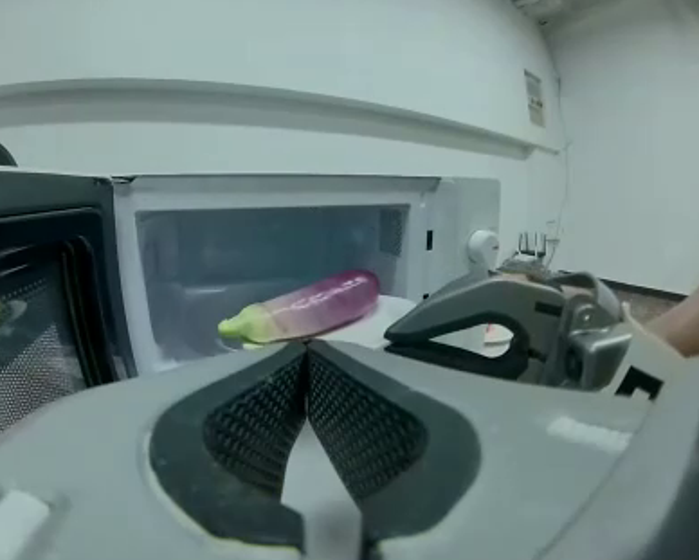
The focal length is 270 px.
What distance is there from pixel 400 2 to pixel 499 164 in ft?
5.201

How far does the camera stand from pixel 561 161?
2.793 meters

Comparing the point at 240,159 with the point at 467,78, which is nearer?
the point at 240,159

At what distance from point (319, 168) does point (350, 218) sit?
1.086 meters

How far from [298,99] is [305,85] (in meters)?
0.109

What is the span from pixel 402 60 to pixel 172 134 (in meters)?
1.405

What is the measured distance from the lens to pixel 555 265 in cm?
298.5

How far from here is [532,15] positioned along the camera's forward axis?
1917 millimetres

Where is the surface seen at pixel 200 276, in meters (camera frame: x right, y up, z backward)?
(-0.277, -0.003, -0.472)

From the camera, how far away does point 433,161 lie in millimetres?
1760

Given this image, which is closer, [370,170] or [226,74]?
[226,74]

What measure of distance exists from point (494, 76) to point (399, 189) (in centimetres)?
245.1

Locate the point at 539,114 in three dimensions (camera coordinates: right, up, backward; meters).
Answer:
(2.083, 1.595, -2.259)

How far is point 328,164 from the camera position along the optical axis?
55.22 inches

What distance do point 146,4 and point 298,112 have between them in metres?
0.943

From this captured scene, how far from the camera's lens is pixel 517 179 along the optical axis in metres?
2.360

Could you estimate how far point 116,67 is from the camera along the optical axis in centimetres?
65.9

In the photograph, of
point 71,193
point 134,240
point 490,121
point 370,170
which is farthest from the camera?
point 490,121

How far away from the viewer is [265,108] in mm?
1139

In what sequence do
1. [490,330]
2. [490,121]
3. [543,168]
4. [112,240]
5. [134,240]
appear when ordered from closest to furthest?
[112,240] → [134,240] → [490,330] → [490,121] → [543,168]

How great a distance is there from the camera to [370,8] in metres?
1.097

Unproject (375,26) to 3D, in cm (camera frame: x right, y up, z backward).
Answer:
(20.6, 144.8, -114.9)

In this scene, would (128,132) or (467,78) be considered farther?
(467,78)
